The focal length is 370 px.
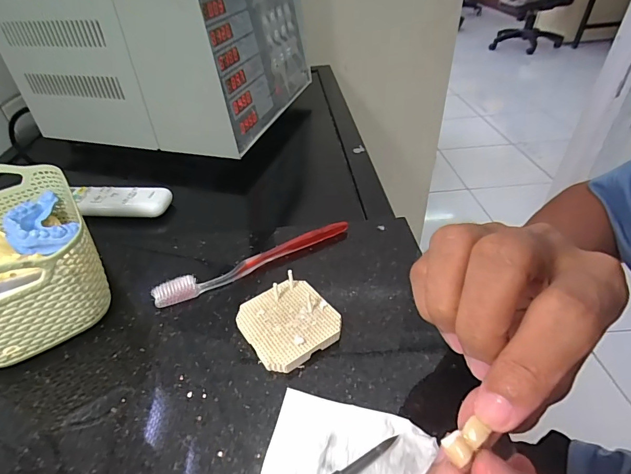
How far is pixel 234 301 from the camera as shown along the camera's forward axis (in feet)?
1.00

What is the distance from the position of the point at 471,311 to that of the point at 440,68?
1.17 meters

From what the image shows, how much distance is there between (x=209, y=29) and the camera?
1.400 ft

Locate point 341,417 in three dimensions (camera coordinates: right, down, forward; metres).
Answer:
(0.015, 0.110, 0.228)

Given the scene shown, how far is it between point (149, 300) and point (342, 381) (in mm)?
176

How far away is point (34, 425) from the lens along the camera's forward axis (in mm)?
228

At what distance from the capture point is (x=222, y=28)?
0.45m

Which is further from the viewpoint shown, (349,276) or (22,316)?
(349,276)

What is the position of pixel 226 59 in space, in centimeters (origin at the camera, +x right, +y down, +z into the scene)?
(-11.3, -22.0, 45.6)

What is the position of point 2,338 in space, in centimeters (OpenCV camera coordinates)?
(-21.7, 7.1, 23.8)

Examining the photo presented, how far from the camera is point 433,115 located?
1.30 m

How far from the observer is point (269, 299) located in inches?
11.61

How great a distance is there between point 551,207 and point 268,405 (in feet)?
1.02

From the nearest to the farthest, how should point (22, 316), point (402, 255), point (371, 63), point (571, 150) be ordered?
point (22, 316)
point (402, 255)
point (371, 63)
point (571, 150)

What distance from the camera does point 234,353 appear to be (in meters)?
0.27

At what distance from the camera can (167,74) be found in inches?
16.65

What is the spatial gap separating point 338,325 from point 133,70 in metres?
0.40

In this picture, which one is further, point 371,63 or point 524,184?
point 524,184

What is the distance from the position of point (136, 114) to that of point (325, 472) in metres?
0.48

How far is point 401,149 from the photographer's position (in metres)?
1.36

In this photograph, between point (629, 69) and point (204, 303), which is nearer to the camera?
point (204, 303)

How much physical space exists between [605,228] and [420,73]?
3.041 feet

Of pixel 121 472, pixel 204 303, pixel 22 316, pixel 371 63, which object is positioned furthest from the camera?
pixel 371 63
